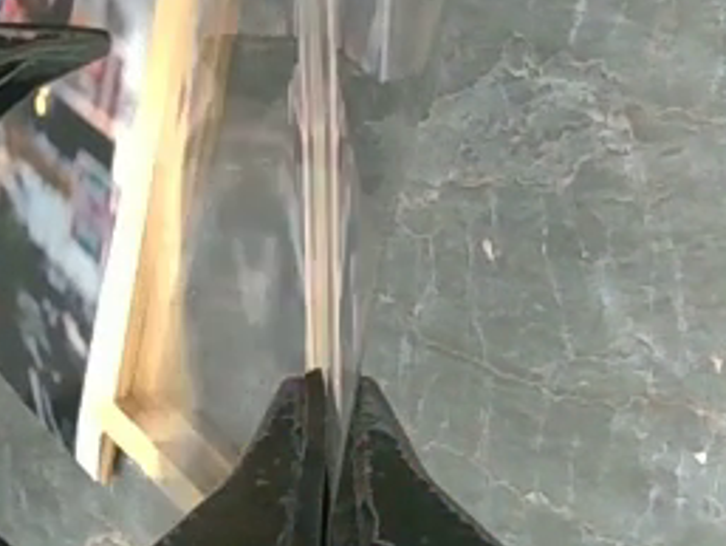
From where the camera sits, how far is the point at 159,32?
1.382ft

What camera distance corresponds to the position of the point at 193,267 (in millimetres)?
432

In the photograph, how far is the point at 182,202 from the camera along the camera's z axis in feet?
1.408

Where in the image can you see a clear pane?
(314, 145)

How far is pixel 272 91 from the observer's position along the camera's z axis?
388 millimetres

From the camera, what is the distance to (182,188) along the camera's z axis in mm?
428

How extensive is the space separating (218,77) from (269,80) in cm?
2.3

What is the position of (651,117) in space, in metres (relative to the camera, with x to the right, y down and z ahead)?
(0.068, -0.037, 0.290)

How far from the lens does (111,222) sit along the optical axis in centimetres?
46.0

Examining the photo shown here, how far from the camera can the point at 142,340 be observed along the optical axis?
455 mm

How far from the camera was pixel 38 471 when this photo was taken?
0.545 m

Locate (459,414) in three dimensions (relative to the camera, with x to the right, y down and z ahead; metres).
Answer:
(0.027, 0.040, 0.350)
